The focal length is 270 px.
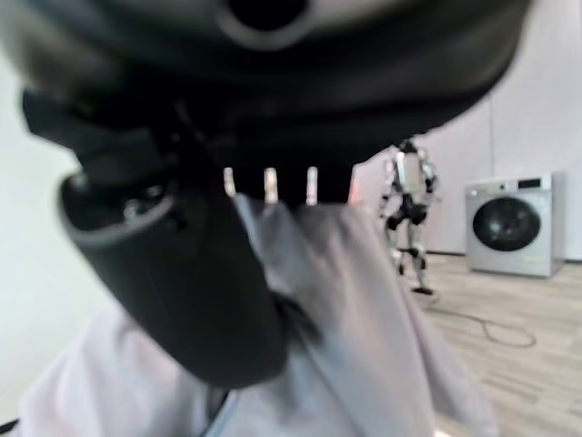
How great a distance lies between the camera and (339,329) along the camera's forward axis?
3.18 inches

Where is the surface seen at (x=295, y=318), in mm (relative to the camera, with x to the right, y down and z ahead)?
(1, 28, 85)

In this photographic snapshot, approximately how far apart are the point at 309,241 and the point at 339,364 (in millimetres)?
38

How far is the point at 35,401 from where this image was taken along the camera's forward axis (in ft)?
0.281

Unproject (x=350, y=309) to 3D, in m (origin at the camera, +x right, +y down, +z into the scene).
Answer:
(0.018, 0.025, 0.084)

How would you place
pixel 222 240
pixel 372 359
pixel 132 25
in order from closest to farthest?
1. pixel 132 25
2. pixel 222 240
3. pixel 372 359

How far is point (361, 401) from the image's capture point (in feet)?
0.264

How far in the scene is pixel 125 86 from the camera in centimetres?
4.7

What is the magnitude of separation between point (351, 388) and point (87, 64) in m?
0.096

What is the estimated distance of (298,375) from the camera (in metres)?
0.084

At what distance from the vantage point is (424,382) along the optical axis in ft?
0.294

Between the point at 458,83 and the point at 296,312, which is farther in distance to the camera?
the point at 296,312

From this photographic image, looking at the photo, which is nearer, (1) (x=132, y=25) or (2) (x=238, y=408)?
(1) (x=132, y=25)

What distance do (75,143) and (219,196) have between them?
2.7 centimetres

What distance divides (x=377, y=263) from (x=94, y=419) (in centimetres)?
10.4

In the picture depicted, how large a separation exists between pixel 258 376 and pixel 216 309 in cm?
2.9

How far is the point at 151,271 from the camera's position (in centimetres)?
5.6

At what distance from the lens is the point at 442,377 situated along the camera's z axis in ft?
0.310

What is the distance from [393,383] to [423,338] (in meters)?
0.023

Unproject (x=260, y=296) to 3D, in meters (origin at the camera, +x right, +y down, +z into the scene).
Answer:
(-0.008, 0.018, 0.071)

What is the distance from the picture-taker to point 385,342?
8.6 cm

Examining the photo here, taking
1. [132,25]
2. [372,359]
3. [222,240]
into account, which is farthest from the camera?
[372,359]

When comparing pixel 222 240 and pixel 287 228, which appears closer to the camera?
pixel 222 240
